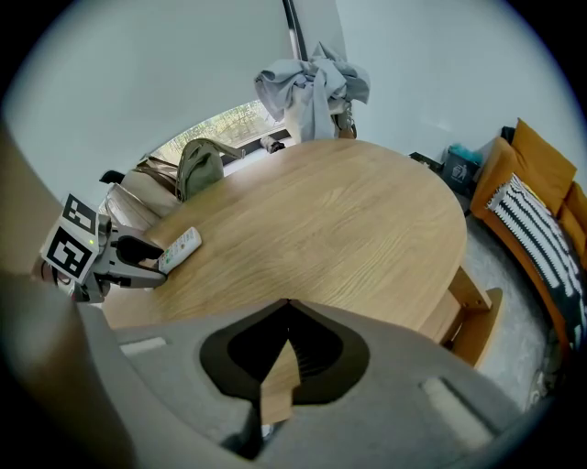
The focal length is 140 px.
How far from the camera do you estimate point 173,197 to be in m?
0.363

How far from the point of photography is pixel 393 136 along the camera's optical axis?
672mm

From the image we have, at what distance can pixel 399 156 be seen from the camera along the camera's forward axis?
27.0cm

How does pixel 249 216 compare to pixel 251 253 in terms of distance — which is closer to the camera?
pixel 251 253

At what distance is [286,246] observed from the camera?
7.36 inches

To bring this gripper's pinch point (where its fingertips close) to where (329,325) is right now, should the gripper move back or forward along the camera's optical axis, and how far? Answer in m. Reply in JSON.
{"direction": "back", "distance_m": 0.041}

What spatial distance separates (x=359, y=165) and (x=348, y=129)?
0.330 m

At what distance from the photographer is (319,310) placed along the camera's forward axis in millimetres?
85

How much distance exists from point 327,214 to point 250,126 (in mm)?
786

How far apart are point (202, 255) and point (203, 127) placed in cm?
70.5

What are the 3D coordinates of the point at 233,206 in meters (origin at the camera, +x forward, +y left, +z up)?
(0.274, 0.117, 0.051)

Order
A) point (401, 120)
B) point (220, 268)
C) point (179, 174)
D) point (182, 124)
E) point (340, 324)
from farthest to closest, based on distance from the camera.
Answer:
point (401, 120)
point (182, 124)
point (179, 174)
point (220, 268)
point (340, 324)

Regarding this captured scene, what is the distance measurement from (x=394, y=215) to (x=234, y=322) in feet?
0.748

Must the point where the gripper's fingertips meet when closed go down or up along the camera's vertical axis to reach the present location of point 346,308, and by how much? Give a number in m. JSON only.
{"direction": "down", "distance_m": 0.026}

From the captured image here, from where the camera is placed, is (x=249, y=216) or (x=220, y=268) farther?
(x=249, y=216)

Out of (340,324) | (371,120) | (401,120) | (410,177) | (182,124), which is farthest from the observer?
(401,120)

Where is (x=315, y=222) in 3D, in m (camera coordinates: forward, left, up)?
(0.202, -0.039, 0.013)

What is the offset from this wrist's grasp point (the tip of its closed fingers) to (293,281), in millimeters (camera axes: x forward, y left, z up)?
(49, -11, -6)

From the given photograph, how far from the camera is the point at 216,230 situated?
0.241 m

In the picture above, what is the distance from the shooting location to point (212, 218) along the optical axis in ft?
0.878

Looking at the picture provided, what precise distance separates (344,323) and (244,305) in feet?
0.406

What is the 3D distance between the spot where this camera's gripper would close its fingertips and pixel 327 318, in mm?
44

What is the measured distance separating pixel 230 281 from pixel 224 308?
1.40 inches

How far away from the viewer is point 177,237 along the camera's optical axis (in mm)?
262

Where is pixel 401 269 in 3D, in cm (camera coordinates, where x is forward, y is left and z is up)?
(13.2, -12.8, -4.5)

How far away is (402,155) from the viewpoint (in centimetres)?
27.1

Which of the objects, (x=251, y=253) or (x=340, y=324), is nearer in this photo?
(x=340, y=324)
